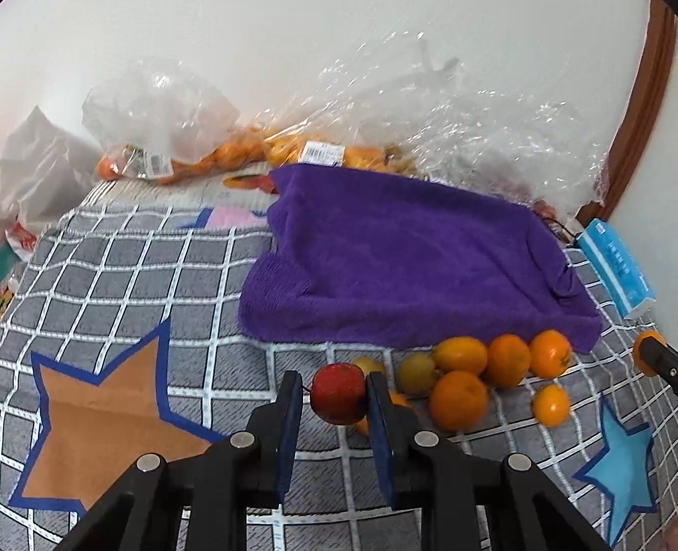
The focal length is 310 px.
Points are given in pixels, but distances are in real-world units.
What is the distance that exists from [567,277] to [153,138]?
1.511 ft

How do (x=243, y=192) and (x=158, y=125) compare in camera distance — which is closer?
(x=158, y=125)

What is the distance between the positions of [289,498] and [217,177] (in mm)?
354

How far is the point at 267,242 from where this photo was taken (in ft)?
0.907

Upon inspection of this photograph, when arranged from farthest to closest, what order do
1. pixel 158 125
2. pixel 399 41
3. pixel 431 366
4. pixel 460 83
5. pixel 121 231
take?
pixel 460 83 → pixel 399 41 → pixel 121 231 → pixel 158 125 → pixel 431 366

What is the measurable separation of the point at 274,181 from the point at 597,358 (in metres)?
0.416

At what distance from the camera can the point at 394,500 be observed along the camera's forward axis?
5.9cm

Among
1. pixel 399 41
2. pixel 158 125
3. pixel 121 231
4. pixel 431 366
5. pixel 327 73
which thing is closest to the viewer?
pixel 431 366

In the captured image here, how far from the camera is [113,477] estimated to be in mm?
115

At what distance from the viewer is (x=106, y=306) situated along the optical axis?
0.201m

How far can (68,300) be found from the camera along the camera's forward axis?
7.55 inches

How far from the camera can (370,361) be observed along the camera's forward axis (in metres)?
0.194

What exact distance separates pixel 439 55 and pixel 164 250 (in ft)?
1.520

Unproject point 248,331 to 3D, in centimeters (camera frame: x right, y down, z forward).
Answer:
(-6.1, 3.7, 19.9)

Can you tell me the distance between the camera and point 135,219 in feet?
0.894

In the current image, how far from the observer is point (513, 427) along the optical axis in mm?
188

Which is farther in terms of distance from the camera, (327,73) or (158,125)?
(327,73)

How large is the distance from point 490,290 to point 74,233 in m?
0.441

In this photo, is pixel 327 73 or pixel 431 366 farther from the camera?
pixel 327 73

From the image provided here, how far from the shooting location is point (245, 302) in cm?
19.8

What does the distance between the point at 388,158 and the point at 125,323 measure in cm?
37.6

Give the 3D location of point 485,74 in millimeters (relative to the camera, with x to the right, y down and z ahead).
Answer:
(240, -335, 391)

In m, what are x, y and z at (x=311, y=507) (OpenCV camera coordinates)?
(-0.014, 0.123, 0.132)
